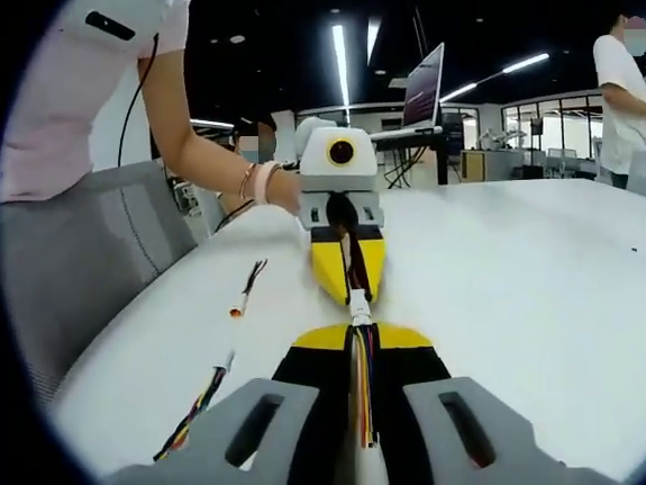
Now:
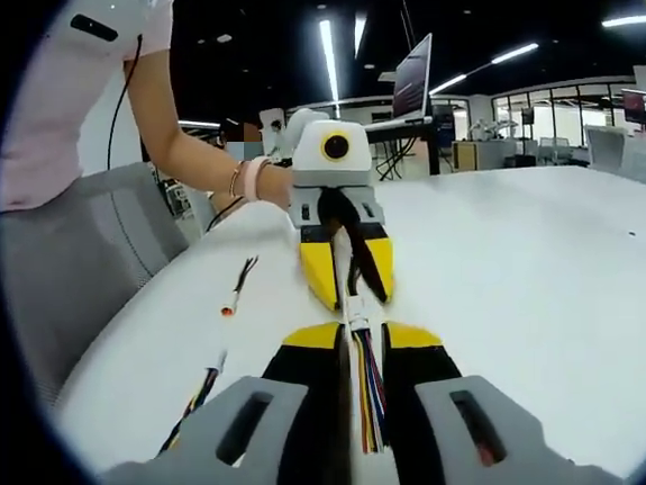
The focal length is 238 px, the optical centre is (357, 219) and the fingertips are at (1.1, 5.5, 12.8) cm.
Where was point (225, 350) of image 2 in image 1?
[233, 350]
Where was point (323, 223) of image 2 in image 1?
[331, 224]
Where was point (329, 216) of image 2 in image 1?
[338, 219]
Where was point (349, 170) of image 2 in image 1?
[354, 175]
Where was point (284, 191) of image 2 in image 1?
[294, 196]
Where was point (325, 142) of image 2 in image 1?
[330, 147]
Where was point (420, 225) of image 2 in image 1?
[425, 232]
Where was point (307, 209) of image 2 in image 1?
[316, 212]
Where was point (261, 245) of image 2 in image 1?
[270, 249]
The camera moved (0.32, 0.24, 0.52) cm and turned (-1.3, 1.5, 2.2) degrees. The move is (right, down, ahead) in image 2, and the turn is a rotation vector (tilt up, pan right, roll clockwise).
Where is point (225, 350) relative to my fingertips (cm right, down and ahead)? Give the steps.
Same point in image 1: (233, 350)
Lens distortion: too large to triangulate
Depth by eye ≈ 11.3 cm
Right of the camera ≈ -8.1 cm
Down from the camera ≈ 8.0 cm
Offset = (right, down, depth) − fingertips = (-8.1, 8.0, 11.3) − (1.1, 5.5, 12.8) = (-9.2, 2.5, -1.5) cm
Between the fingers? no
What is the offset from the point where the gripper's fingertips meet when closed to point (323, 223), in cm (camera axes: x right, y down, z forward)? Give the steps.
Same point in image 1: (331, 224)
Lens distortion: small
With the camera's turn undone = (331, 224) rotated by (1.3, -1.5, -2.2) degrees = (325, 220)
Disparity in y = 220 − 223 = -3 px, too small to triangulate
Depth by eye ≈ 19.7 cm
Right of the camera = (x − centre x) × depth ÷ focal length = (323 − 357) × 19.7 ÷ 238 = -2.8 cm
Down from the camera = (y − centre y) × depth ÷ focal length = (223 − 219) × 19.7 ÷ 238 = 0.3 cm
Offset = (right, down, depth) − fingertips = (-2.8, 0.3, 19.7) − (1.1, 5.5, 12.8) = (-3.9, -5.2, 6.9) cm
Between the fingers? no
